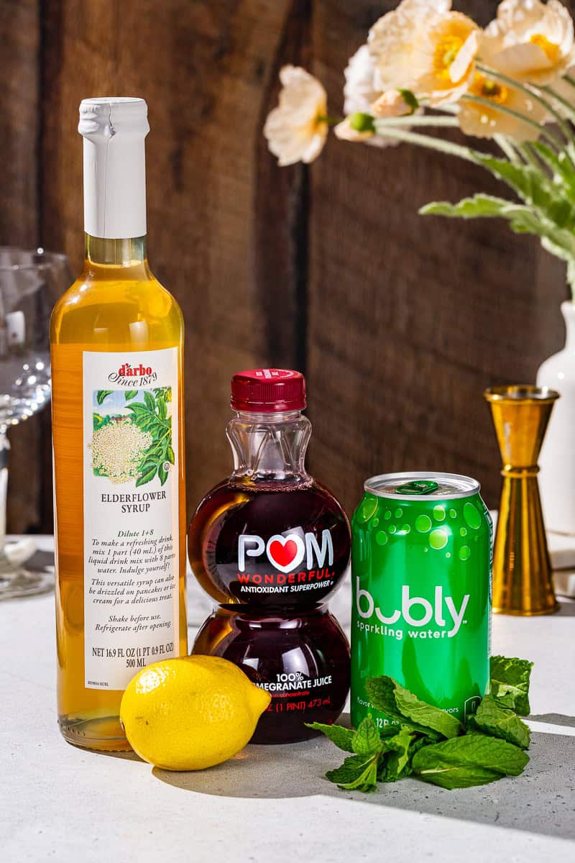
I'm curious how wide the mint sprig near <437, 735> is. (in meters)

approximately 0.057 m

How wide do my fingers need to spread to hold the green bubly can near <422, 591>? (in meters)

approximately 0.064 m

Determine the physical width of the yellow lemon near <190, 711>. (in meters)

approximately 0.052 m

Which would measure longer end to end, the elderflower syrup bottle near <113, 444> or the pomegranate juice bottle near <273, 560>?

the elderflower syrup bottle

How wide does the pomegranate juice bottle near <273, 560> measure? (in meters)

approximately 0.076 m

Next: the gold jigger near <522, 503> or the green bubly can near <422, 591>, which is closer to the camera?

the green bubly can

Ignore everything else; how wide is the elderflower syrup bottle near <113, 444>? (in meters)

approximately 0.059 m

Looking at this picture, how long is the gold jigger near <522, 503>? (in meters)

approximately 0.136 m

